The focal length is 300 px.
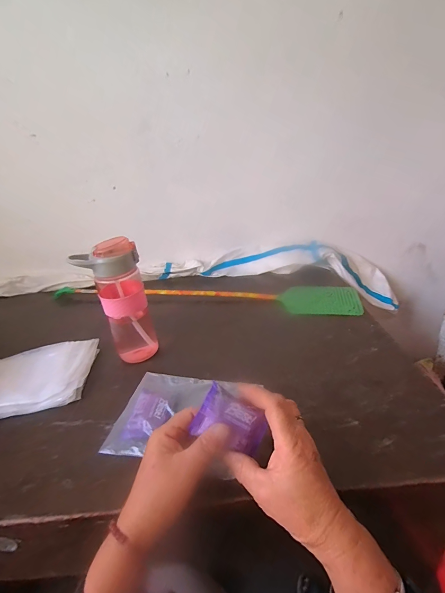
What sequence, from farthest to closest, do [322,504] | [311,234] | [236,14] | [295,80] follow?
[311,234] → [295,80] → [236,14] → [322,504]

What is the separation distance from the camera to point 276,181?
817 millimetres

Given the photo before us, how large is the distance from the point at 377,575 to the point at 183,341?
429mm

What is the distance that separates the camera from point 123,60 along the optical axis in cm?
67.6

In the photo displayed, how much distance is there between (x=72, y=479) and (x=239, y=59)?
84.2 cm

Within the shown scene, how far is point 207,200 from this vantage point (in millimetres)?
831

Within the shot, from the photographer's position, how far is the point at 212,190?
0.820 m

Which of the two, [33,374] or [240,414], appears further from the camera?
[33,374]

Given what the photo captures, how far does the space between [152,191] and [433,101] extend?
2.429ft

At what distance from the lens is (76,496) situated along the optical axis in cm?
35.0

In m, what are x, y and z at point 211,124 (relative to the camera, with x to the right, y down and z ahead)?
(-0.028, -0.429, 0.743)

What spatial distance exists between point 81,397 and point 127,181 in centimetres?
56.0

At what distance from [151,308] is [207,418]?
0.386 meters

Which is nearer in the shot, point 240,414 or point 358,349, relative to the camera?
point 240,414

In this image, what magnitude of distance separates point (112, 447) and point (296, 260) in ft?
2.022

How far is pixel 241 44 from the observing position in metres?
0.650

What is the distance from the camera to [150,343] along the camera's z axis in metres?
0.579

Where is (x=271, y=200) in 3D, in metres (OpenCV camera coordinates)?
(0.138, -0.271, 0.840)

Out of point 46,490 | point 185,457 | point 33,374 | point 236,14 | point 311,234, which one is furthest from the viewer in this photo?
point 311,234

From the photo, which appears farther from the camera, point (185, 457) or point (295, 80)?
point (295, 80)

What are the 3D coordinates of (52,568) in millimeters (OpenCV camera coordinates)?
(-231, 370, 404)

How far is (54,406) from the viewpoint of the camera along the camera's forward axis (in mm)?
468

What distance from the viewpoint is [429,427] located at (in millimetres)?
378
